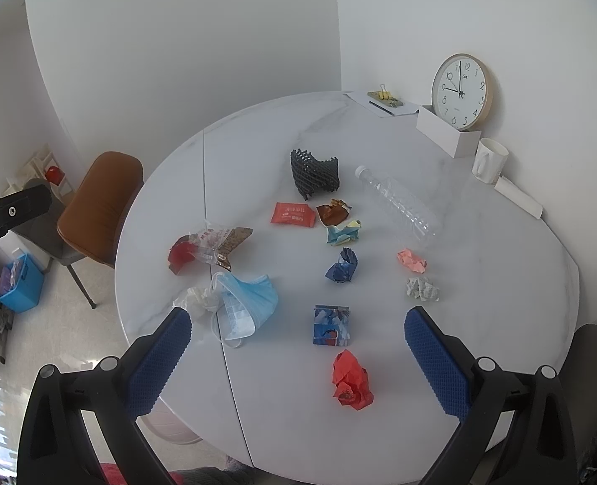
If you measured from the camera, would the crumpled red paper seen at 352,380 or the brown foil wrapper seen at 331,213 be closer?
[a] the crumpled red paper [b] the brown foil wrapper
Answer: a
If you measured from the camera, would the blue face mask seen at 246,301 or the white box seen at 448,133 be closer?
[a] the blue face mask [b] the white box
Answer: a
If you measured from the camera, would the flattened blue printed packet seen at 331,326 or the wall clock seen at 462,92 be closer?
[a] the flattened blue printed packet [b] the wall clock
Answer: a
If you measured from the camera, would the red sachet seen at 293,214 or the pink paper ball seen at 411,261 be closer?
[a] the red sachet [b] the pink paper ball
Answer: b
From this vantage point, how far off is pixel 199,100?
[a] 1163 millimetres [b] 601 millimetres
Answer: a
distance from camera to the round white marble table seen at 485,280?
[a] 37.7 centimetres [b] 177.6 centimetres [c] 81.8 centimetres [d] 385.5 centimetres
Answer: a
